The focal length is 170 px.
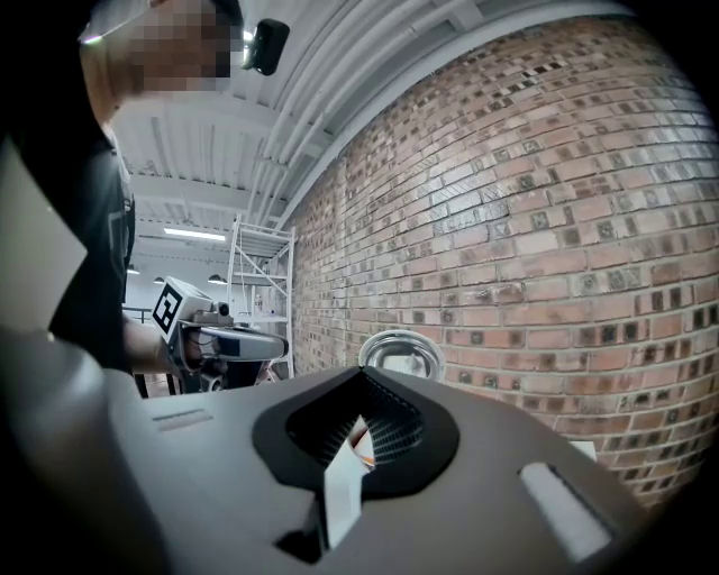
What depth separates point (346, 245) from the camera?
0.993 metres

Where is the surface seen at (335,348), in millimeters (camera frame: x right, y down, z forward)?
(-160, 396, 1016)

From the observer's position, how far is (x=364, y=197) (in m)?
0.890

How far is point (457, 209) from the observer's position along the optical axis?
0.494 meters

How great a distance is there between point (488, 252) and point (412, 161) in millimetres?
526

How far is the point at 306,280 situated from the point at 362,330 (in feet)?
2.795

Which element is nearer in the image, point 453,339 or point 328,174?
point 453,339

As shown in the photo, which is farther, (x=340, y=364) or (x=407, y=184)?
(x=340, y=364)

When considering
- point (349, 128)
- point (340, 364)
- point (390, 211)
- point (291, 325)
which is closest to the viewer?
point (390, 211)

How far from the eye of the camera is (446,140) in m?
0.510

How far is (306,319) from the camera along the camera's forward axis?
140.5 cm

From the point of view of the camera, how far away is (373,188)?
838 millimetres

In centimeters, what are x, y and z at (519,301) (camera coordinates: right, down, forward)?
(41.4, 4.2, 34.8)

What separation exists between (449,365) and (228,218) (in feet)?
15.484

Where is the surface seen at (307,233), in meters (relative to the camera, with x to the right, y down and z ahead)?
(-0.516, -0.503, 1.550)

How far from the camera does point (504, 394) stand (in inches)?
13.23

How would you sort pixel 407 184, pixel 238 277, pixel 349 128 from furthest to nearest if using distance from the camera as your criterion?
pixel 238 277 → pixel 349 128 → pixel 407 184

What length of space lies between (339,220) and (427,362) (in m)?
1.039

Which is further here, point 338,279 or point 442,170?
point 338,279

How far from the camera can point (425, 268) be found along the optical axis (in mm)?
585

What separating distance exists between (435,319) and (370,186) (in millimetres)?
759

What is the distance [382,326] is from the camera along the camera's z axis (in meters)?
0.725

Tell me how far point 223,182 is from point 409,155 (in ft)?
10.161
